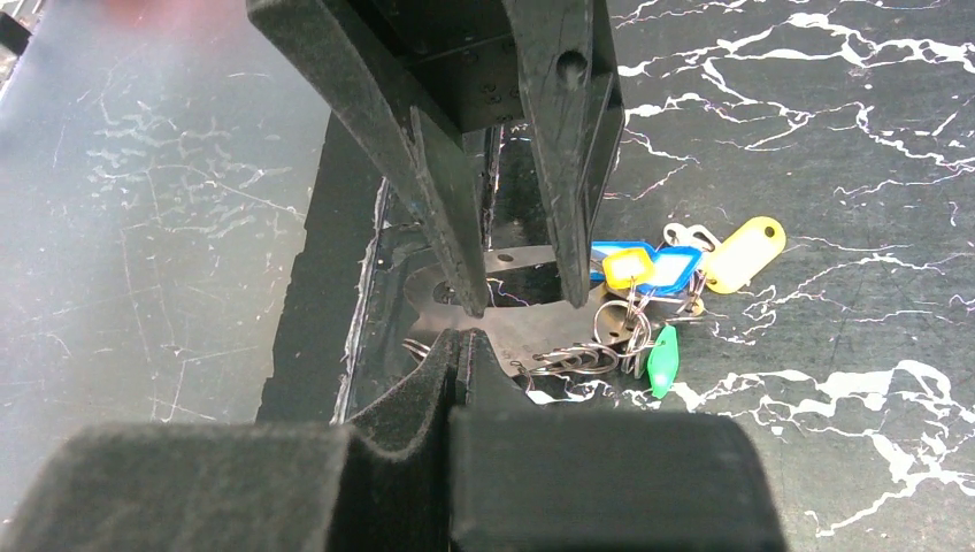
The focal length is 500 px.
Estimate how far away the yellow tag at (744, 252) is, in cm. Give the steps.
True size ≈ 5.0 cm
Edges: (709, 287), (777, 222)
Apparent size = √((777 - 709)² + (287 - 222)²) = 94 px
Depth = focal length · true size / apparent size = 500 · 5.0 / 94 = 26.6 cm
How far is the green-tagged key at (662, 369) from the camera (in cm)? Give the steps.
True size ≈ 3.2 cm
Edges: (662, 329), (662, 397)
Apparent size = 397 - 329 = 68 px
Depth = focal length · true size / apparent size = 500 · 3.2 / 68 = 23.5 cm
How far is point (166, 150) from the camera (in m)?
0.40
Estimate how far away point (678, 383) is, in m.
0.24
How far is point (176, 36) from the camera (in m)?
0.45
